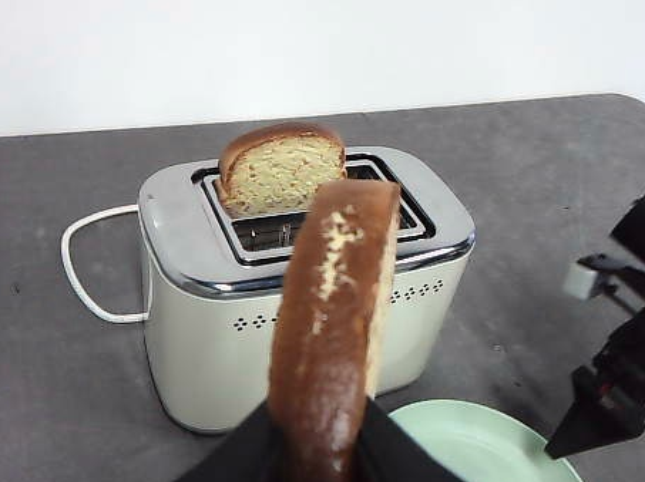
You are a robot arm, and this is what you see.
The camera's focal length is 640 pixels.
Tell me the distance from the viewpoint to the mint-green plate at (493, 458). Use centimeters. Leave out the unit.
54.0
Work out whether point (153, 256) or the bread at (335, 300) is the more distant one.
point (153, 256)
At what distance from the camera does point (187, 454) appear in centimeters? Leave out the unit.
51.4
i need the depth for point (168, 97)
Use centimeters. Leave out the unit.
87.5
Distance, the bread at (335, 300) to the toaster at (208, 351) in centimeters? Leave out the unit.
36.4
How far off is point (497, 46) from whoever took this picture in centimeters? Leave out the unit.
103.4
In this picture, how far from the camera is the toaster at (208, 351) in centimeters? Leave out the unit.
44.9
